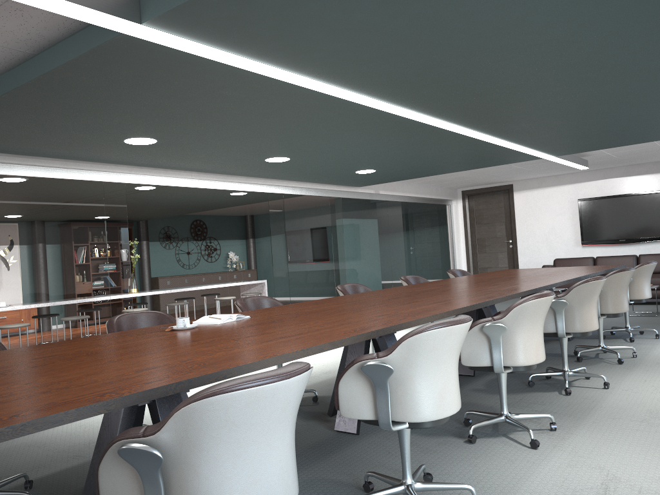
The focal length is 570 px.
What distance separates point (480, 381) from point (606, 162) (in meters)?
6.12

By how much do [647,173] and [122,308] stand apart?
27.5 ft

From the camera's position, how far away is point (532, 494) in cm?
232

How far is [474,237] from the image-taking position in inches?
445

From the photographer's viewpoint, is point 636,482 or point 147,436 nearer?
point 147,436

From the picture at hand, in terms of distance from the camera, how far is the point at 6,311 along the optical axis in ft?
15.4

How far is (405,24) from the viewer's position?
2.56m

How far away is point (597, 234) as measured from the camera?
32.1ft

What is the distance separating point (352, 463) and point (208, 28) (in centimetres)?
213

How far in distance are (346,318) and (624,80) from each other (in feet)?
8.18

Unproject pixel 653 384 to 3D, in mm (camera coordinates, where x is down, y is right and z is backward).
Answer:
(934, 2207, -3896)

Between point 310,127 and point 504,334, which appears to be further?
point 310,127

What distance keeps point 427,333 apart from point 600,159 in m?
7.69

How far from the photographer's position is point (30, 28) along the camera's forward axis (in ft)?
8.89

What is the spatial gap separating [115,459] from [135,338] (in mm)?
1287

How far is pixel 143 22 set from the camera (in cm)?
236

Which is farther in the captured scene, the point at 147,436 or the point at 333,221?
the point at 333,221

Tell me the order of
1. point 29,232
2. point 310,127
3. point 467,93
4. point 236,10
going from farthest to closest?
point 29,232, point 310,127, point 467,93, point 236,10

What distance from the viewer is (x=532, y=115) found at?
15.0 ft

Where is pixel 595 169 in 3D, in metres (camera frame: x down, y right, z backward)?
(-1.33, 4.56, -9.80)

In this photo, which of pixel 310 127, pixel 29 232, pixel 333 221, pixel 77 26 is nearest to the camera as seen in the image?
pixel 77 26

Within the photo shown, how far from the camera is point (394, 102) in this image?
12.7 feet

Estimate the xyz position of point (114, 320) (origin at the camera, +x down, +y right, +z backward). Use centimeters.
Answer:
(42, -124, -330)
